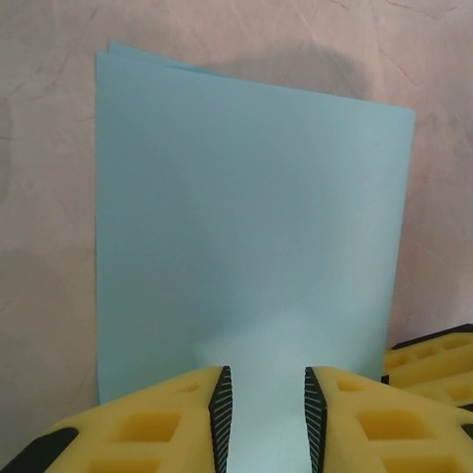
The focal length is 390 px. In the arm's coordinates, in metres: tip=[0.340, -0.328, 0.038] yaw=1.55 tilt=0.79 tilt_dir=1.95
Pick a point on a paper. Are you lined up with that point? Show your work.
Paper: pixel (251, 197)
Where the gripper would land if lowered straight down: (223, 360)
Offset right in the picture ≈ 0.009 m
Offset up in the picture ≈ 0.044 m
Picture right, in the arm's axes = (cos(yaw), sin(yaw)) = (cos(1.55), sin(1.55)) = (0.021, 1.000)
Picture up, in the arm's axes = (-sin(yaw), cos(yaw)) = (-1.000, 0.021)
Move = offset right * picture right + offset up * picture up = 0.009 * (0.021, 1.000) + 0.044 * (-1.000, 0.021) = (-0.044, 0.010) m
New position = tip + move = (0.340, -0.328) + (-0.044, 0.010) = (0.296, -0.318) m
Length of the move = sqrt((-0.044)^2 + 0.010^2) = 0.045 m
Lined up (within 0.02 m)? 0.045 >= 0.02, so no
